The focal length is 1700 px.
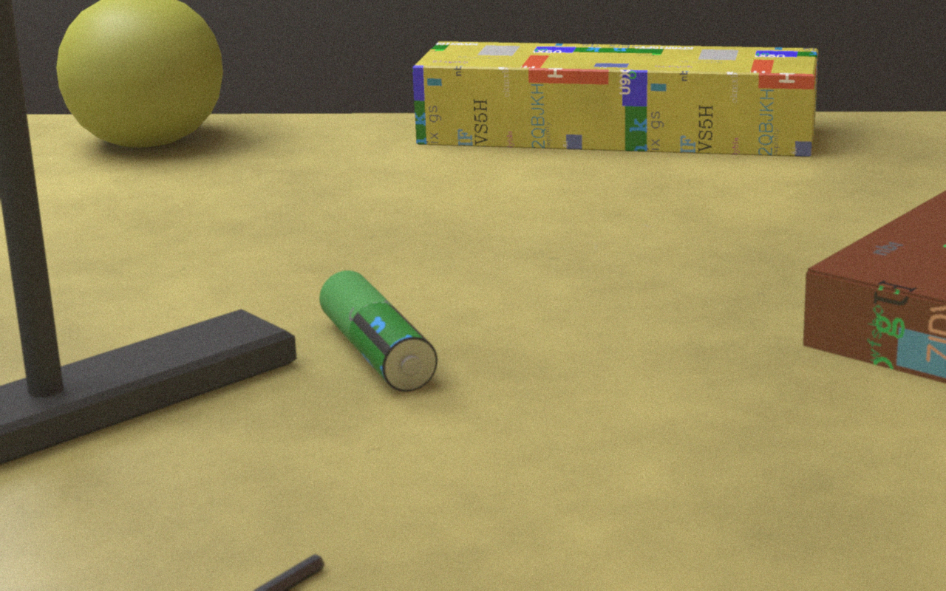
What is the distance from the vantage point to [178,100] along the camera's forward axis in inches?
29.86

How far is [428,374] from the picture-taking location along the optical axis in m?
0.528

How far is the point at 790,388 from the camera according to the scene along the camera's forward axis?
0.520m

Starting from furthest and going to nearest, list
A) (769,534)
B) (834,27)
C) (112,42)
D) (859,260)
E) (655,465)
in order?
(834,27) → (112,42) → (859,260) → (655,465) → (769,534)

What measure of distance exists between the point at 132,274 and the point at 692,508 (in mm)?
266

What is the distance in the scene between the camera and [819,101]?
99.0cm

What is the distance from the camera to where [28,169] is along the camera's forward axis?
481 mm

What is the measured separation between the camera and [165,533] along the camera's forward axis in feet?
1.476

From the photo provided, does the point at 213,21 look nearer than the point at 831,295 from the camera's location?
No

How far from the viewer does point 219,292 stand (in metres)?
0.612

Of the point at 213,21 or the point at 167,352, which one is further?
the point at 213,21

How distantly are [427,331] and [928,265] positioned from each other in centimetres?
16.4

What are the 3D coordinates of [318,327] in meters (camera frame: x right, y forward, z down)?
(-0.053, 0.578, 0.011)

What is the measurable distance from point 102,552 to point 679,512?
151 millimetres

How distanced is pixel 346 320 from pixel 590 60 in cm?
25.5

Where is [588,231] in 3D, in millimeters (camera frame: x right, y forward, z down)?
(45, 660, -25)

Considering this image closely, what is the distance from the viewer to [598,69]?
746mm

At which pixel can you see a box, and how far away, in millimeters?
(618, 97), 748 millimeters
